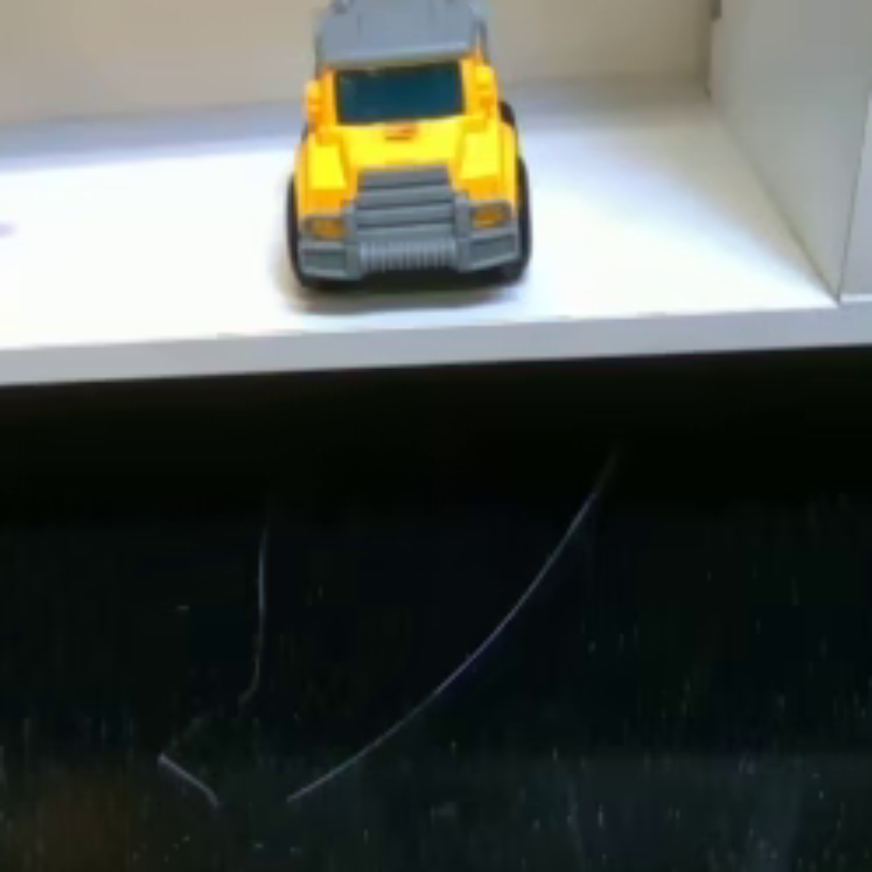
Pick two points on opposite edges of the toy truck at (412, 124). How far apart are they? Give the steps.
Physical size ≈ 5.4 cm
Opposite edges: (304, 129), (514, 120)
Size in the image = √((514 − 304)² + (129 − 120)²) = 210 px
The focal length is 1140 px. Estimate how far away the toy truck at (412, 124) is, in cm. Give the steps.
Depth = focal length × physical size / size in the image = 1140 × 5.4 / 210 = 29.3 cm
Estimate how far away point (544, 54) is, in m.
0.447
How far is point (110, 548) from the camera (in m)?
0.379
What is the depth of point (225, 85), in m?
0.463
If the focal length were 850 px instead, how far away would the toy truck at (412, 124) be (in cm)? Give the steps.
Depth = focal length × physical size / size in the image = 850 × 5.4 / 210 = 21.9 cm
